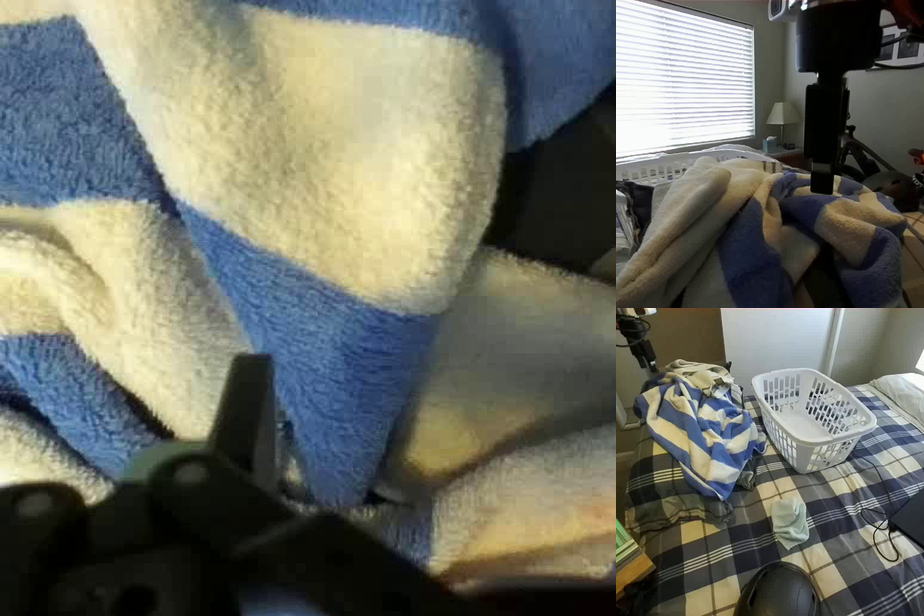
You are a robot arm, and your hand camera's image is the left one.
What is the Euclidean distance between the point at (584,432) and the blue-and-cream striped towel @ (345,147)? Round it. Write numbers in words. ten centimetres
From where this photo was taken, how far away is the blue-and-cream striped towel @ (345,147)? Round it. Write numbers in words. twenty-two centimetres
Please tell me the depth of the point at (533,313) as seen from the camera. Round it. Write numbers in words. twenty-six centimetres
